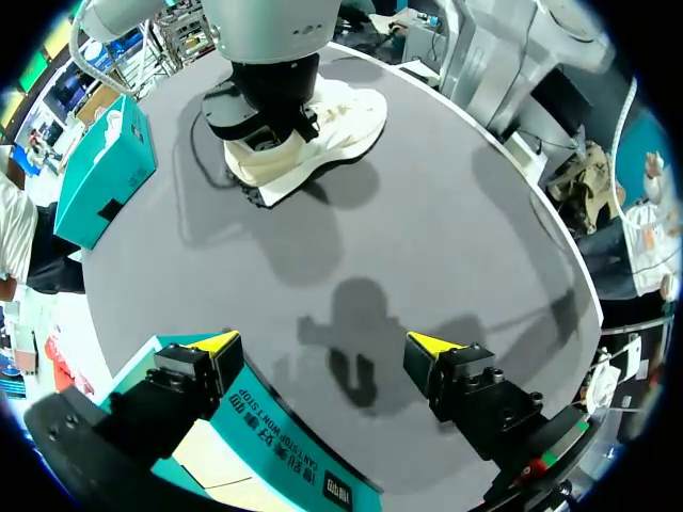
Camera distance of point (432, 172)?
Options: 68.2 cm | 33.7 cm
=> 33.7 cm
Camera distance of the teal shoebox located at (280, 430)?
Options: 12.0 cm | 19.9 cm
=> 19.9 cm
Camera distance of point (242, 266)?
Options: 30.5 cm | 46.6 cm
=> 30.5 cm
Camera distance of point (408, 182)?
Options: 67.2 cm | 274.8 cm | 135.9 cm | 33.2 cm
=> 33.2 cm
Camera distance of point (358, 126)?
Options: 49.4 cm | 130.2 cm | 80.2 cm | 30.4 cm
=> 30.4 cm
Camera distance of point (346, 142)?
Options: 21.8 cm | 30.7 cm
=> 30.7 cm
